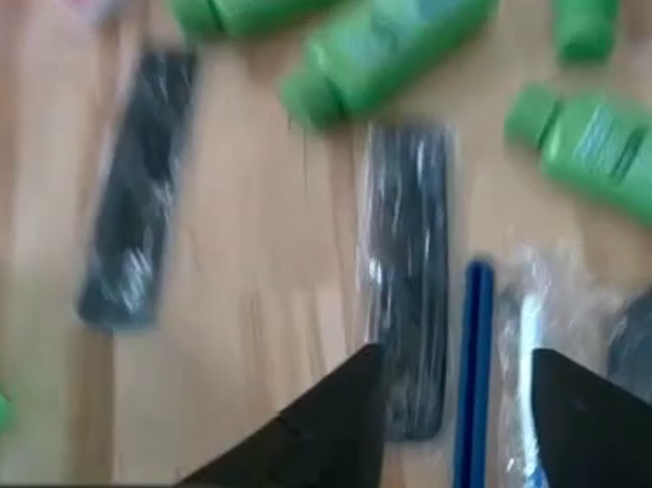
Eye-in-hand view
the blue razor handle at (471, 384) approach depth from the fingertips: 7.4 cm
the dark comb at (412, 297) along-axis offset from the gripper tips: 9.3 cm
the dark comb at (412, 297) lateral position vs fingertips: 0.8 cm to the left
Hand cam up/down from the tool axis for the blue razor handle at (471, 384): Down
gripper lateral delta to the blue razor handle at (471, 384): 1.2 cm to the right
